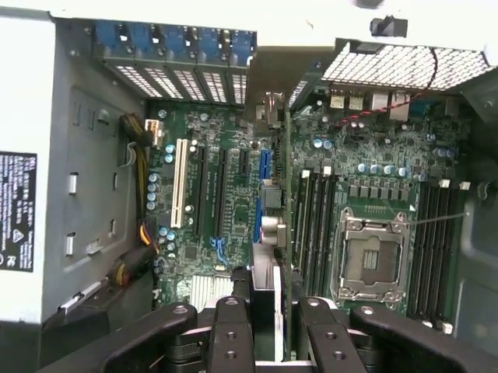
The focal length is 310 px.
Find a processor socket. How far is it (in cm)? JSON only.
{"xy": [369, 272], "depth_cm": 30.9}
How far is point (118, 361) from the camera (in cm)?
7.8
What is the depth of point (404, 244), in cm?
31.0
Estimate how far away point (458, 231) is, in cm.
31.1
